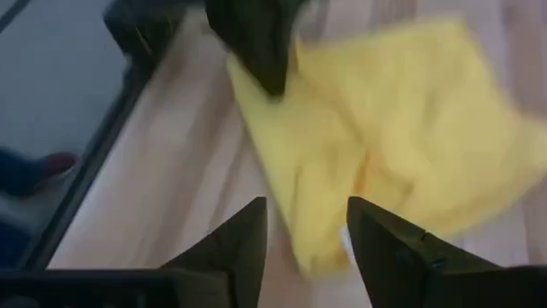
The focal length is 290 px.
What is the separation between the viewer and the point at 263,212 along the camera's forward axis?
9.1 centimetres

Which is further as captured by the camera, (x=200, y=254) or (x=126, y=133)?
(x=126, y=133)

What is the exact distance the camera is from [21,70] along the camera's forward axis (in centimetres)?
125.6

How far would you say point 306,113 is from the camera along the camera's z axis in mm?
244

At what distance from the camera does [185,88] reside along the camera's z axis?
0.863 ft

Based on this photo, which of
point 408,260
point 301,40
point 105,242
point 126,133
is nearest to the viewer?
point 408,260

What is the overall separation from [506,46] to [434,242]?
1.008 feet

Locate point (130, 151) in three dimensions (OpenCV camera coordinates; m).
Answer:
(-0.114, -0.002, 0.236)

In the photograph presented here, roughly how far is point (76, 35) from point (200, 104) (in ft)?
4.727

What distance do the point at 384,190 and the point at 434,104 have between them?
0.316 ft

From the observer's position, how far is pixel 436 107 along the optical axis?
0.247 meters

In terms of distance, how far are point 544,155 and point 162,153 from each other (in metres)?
0.304

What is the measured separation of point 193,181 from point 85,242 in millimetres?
84

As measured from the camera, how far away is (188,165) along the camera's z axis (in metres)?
0.229

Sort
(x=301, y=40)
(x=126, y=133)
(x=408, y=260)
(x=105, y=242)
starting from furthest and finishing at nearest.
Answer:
1. (x=301, y=40)
2. (x=126, y=133)
3. (x=105, y=242)
4. (x=408, y=260)

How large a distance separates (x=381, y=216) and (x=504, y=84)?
0.259 m

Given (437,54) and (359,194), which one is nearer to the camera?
(359,194)

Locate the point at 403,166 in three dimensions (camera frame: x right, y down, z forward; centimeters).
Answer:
(10.1, 0.9, 22.4)

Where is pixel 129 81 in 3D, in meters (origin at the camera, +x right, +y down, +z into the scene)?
(-0.131, -0.066, 0.267)

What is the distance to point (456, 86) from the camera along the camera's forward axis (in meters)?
0.257

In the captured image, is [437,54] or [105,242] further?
[437,54]

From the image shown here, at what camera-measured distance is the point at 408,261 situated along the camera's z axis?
0.064 metres

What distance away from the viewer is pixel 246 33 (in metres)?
0.219
